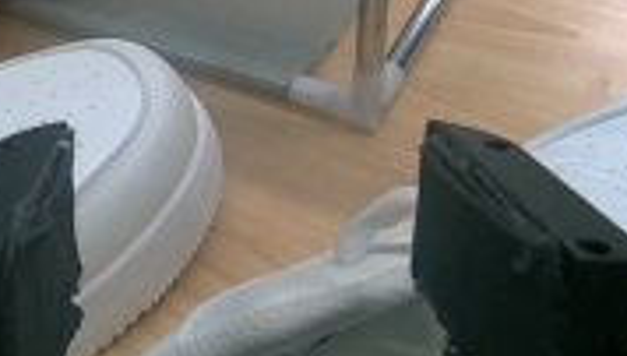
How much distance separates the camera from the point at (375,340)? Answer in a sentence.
The distance between the lens and the point at (375,340) is 6.4 inches.
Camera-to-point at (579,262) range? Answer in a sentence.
The camera is separated from the point at (579,262) by 2.9 inches.
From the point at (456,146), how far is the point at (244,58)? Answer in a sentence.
The distance of the point at (456,146) from the point at (244,58) is about 8.9 inches.
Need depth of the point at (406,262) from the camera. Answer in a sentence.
Measured from the camera, the point at (406,262) is 5.3 inches away.
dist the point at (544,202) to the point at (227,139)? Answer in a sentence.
The Euclidean distance from the point at (544,202) to the point at (227,139) measures 8.3 inches.
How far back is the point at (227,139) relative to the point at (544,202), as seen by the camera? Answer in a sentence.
From the viewpoint, the point at (227,139) is farther than the point at (544,202) by approximately 8.0 inches.
